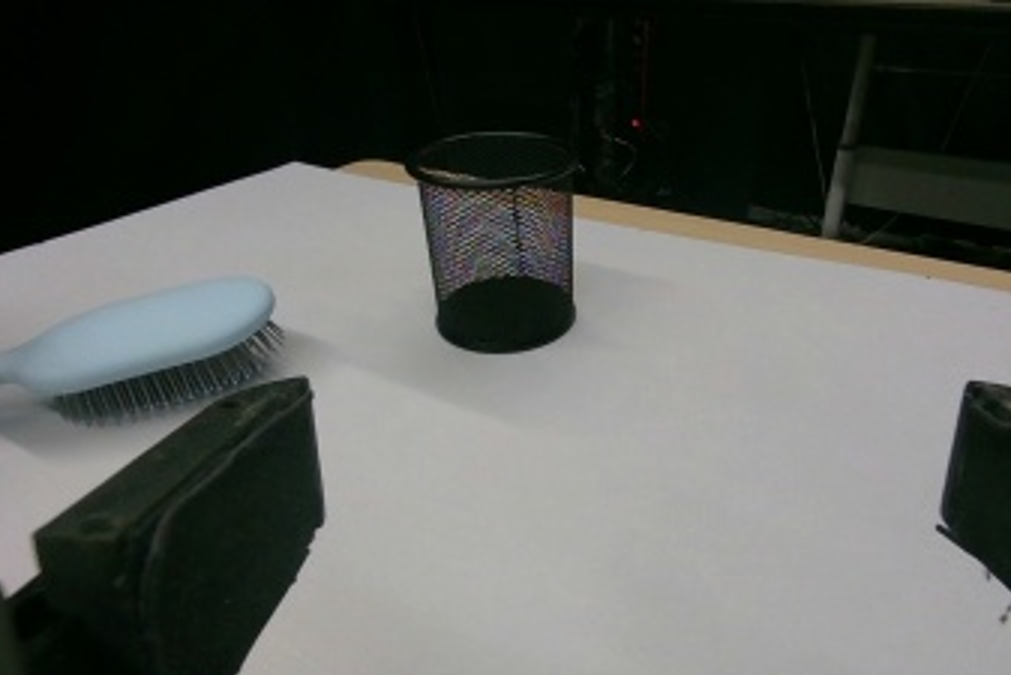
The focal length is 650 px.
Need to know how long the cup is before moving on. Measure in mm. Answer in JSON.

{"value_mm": 126}

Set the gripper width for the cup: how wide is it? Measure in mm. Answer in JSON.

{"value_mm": 75}

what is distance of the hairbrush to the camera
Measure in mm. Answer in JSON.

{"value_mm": 307}

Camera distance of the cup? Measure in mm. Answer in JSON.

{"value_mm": 325}

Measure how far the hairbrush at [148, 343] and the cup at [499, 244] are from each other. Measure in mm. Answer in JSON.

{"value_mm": 173}

